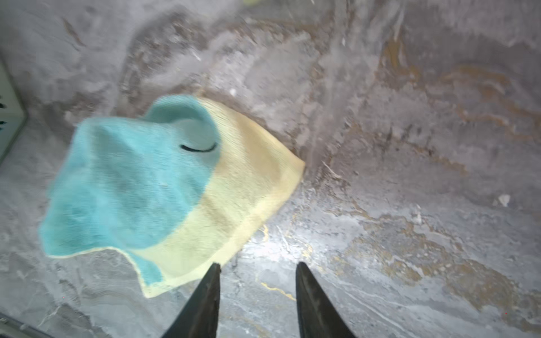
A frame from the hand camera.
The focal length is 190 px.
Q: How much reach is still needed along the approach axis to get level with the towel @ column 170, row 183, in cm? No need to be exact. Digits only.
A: 7
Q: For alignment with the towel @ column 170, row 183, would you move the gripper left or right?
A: left
